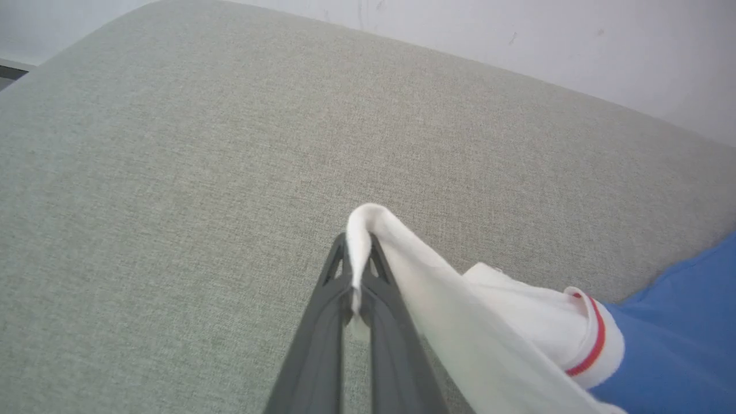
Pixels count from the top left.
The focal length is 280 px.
Q: please estimate depth for the spot at pixel [114, 231]
Give it in inches.
A: Roughly 6 inches
Q: Depth estimate for the spot at pixel [413, 104], please. Give it in inches.
A: Roughly 10 inches
Q: Say whether the spot at pixel [319, 137] is located less than 5 inches from the camera that shot this. True or false?
A: False
Q: Need to know the nearer one: the spot at pixel [214, 86] or the spot at pixel [284, 295].
A: The spot at pixel [284, 295]
Q: How far back from the lens is the spot at pixel [180, 27]? Give it in inches.
A: Roughly 12 inches
